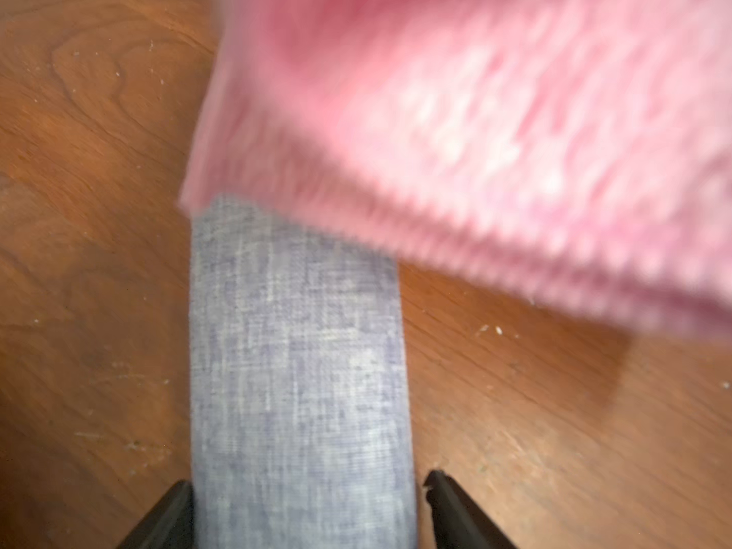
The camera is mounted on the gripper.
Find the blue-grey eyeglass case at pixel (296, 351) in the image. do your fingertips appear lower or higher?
Lower.
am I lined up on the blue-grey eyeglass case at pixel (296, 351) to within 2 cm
No.
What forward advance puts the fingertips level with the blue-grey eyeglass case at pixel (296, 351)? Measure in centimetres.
0.6 cm.
